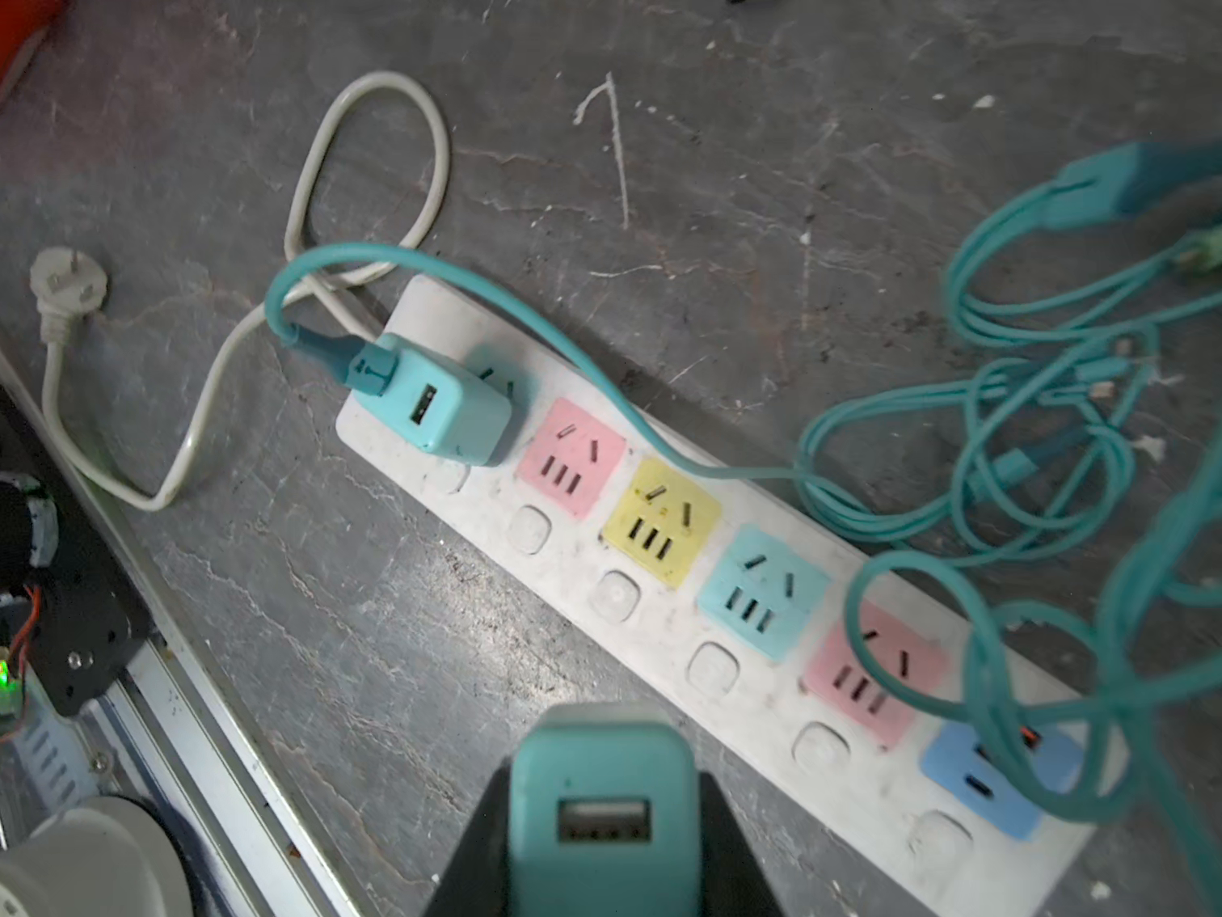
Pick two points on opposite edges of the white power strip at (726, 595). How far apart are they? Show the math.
True span: about 7.7 cm
Opposite edges: (653, 687), (794, 510)
Apparent span = sqrt((794 - 653)^2 + (687 - 510)^2) = 226 px
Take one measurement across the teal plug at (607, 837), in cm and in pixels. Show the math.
True span: about 2.5 cm
Opposite edges: (508, 837), (701, 837)
Apparent span = 701 - 508 = 193 px
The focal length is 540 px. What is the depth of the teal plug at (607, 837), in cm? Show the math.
Distance = focal length * true span / apparent span = 540 * 2.5 / 193 = 7.0 cm
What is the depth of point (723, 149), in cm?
23.2
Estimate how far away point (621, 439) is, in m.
0.204
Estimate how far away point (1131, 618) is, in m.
0.183
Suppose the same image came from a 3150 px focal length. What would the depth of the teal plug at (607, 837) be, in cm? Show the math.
Distance = focal length * true span / apparent span = 3150 * 2.5 / 193 = 40.8 cm
